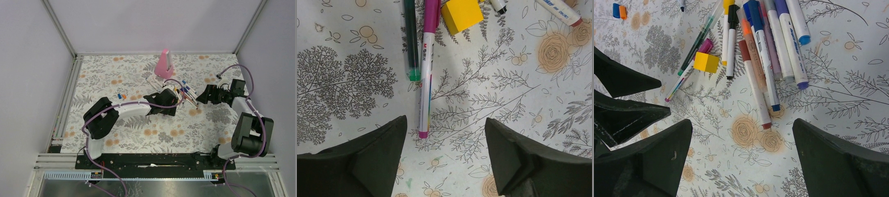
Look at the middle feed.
* **the green pen at pixel (412,41) horizontal side vs hand:** Left
* **the magenta cap at pixel (431,14) horizontal side vs hand:** Left
* **forward reach from the fingertips to the green pen at pixel (412,41):** 2.3 in
* **remaining stroke from fingertips to the magenta cap at pixel (431,14):** 2.9 in
